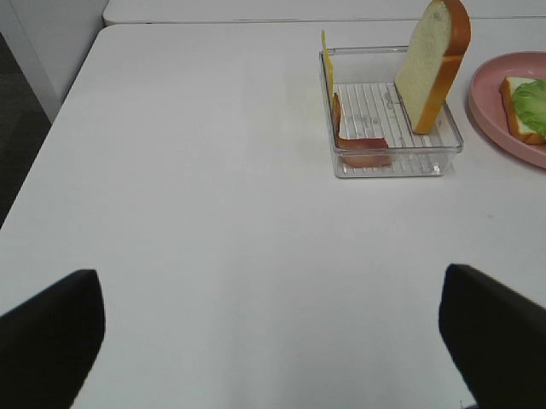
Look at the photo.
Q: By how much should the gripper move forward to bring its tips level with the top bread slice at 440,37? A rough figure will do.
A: 0.37 meters or so.
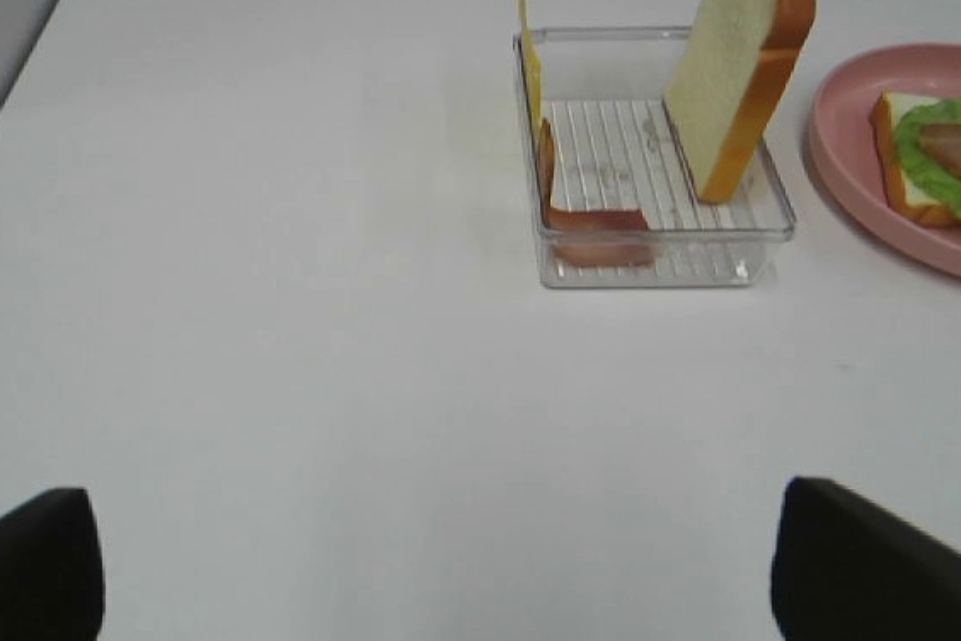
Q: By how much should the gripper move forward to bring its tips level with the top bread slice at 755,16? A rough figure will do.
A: 0.37 meters or so.
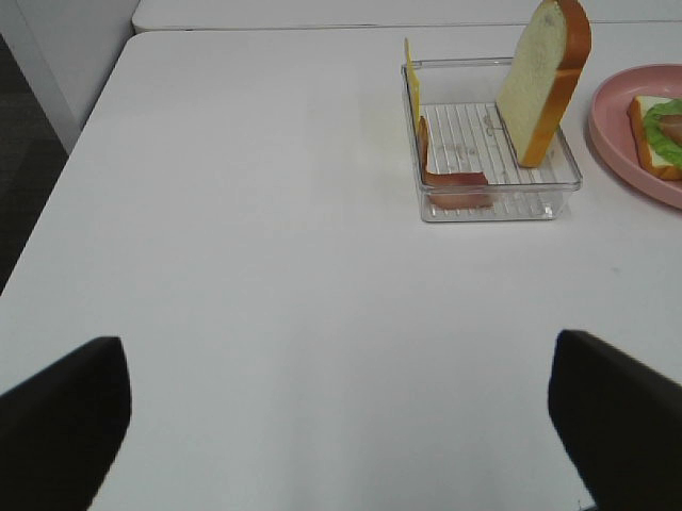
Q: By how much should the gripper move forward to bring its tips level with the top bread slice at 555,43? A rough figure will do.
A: 0.37 meters or so.
